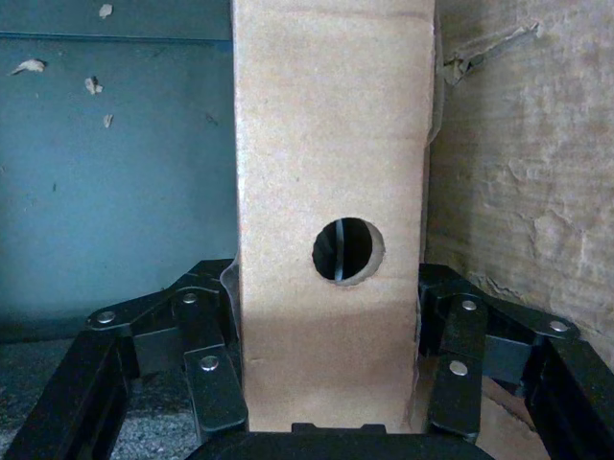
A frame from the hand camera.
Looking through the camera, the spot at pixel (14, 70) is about 0.207 metres away.
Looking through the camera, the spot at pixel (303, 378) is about 0.120 metres away.
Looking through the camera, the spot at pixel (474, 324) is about 0.107 metres away.
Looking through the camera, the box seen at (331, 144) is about 0.113 metres away.
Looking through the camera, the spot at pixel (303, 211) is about 0.114 metres away.
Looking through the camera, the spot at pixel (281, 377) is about 0.119 metres away.
